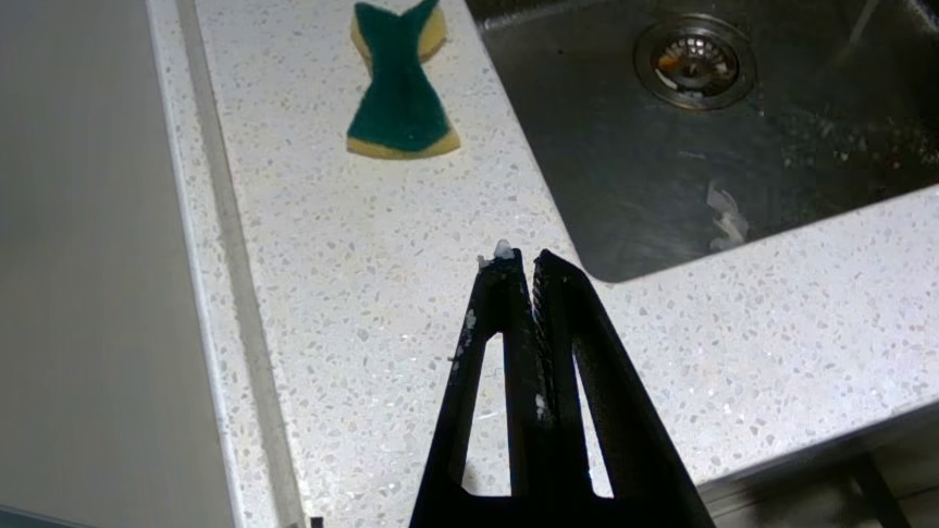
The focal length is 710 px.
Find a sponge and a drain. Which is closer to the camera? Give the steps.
Sponge: pixel (403, 129), depth ≈ 36.1 cm
Drain: pixel (692, 56), depth ≈ 66.4 cm
Compare the depths: 36.1 < 66.4
Closer: sponge
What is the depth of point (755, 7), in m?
0.69
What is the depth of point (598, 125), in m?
0.63
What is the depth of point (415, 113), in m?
0.36
